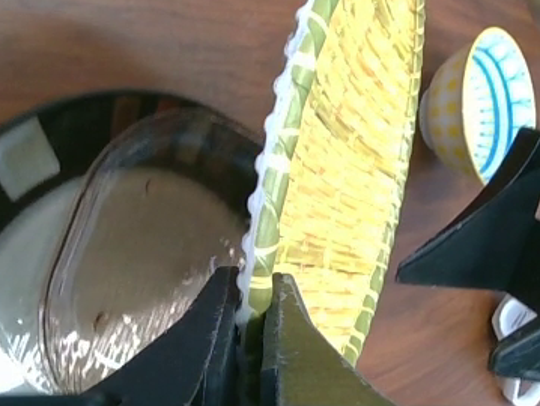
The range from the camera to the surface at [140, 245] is 27.0 centimeters.
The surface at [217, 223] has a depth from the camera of 29.7 centimeters.
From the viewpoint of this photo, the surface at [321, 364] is 8.6 centimeters away.
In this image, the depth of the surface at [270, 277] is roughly 12.2 centimeters.
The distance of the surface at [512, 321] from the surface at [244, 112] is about 33.9 centimeters.
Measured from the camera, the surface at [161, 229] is 27.6 centimeters away.
